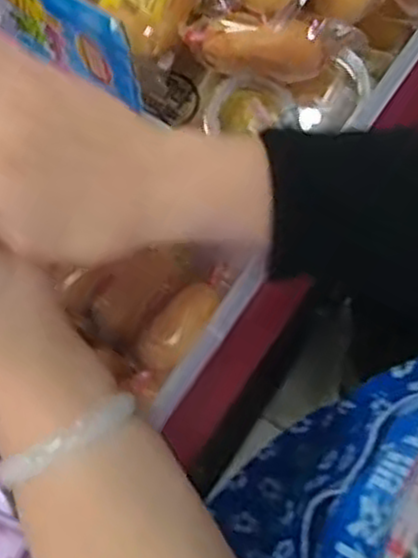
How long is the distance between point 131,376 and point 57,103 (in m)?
0.20

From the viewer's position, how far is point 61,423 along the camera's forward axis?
0.34m

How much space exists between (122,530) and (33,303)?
103 mm

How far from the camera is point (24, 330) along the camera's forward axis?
1.115 feet

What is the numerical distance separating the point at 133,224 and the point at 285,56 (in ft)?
0.58

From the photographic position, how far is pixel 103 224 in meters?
0.32

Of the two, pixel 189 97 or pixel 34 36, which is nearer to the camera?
pixel 34 36

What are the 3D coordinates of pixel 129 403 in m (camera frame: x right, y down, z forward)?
(-0.036, 0.056, 0.353)

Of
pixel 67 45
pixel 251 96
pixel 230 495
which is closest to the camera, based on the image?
pixel 67 45

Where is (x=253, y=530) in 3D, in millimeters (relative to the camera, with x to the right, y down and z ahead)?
(42, 237, 757)

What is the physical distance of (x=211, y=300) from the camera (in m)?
0.49

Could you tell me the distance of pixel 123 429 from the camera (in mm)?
345

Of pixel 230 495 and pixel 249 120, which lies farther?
pixel 230 495

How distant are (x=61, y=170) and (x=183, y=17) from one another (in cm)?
17.9

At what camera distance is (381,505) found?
0.58 m

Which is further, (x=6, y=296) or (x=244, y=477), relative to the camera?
(x=244, y=477)

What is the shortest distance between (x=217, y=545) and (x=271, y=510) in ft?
1.43

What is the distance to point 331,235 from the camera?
1.459ft

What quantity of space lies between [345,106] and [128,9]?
0.16 meters

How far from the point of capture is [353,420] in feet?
2.37

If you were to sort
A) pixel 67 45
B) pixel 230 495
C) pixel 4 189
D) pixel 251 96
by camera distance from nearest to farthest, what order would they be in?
pixel 4 189, pixel 67 45, pixel 251 96, pixel 230 495

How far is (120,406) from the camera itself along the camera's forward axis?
350 millimetres

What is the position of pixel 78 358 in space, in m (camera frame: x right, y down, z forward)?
(-0.059, 0.035, 0.349)
